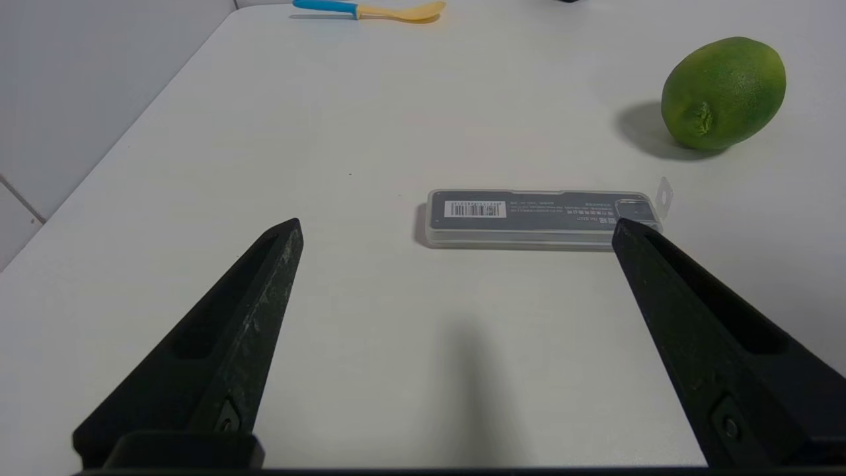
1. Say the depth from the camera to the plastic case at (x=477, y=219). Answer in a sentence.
In this image, the depth of the plastic case at (x=477, y=219) is roughly 231 mm.
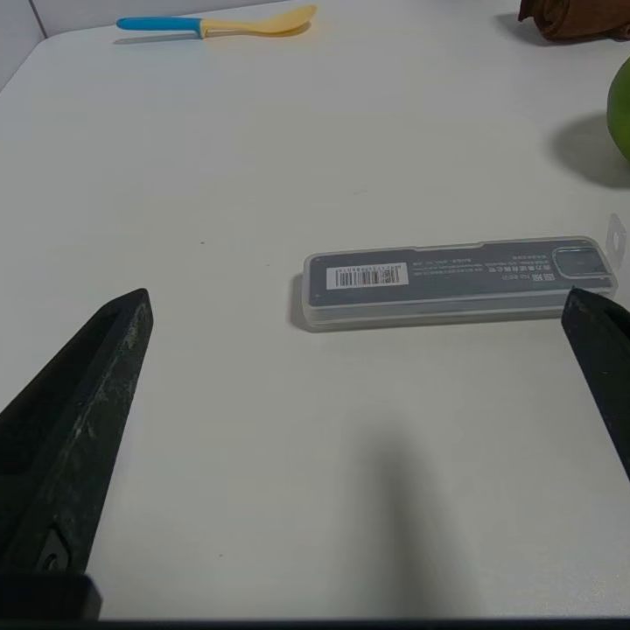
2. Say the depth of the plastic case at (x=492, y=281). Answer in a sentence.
In this image, the depth of the plastic case at (x=492, y=281) is roughly 226 mm.
